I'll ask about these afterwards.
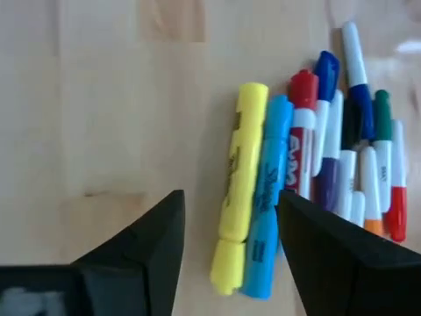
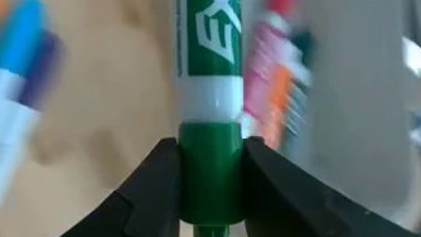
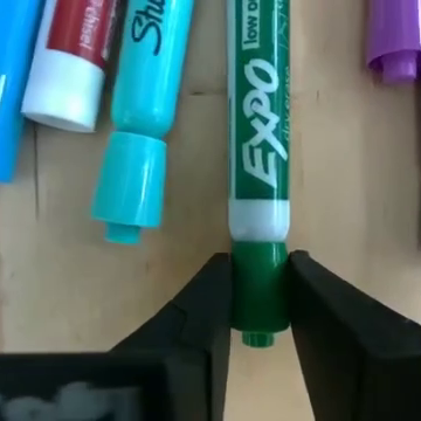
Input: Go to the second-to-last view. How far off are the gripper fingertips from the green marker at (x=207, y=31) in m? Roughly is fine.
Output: The distance separating the green marker at (x=207, y=31) from the fingertips is 0.04 metres.
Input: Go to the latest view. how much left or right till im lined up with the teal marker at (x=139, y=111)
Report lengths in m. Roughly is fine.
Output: The sideways correction needed to align the end effector with the teal marker at (x=139, y=111) is 0.03 metres to the left.
